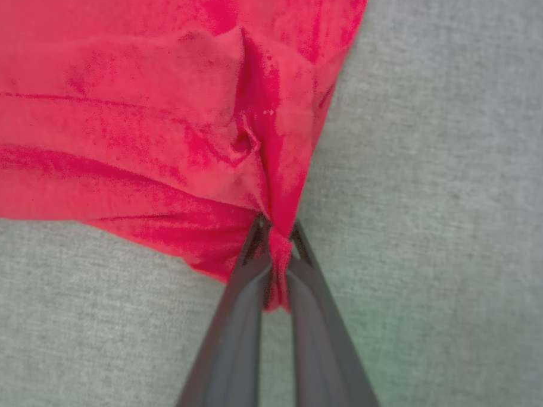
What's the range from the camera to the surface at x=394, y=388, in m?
~0.102 meters
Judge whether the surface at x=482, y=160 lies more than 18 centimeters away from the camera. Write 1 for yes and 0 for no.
0
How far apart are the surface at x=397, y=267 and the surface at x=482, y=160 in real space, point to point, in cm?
~4.9 centimeters
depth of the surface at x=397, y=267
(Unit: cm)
~10.2 centimeters
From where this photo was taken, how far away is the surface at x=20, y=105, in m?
~0.097 meters
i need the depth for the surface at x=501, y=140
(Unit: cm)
~10.3 centimeters
